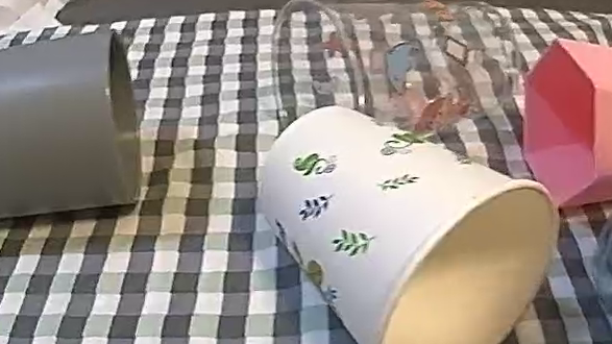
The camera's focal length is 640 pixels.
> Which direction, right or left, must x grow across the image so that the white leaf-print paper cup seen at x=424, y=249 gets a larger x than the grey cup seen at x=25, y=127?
right
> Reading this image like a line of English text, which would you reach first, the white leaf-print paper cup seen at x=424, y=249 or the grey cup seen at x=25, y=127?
the grey cup
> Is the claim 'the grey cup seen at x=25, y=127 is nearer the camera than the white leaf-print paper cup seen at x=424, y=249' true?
no
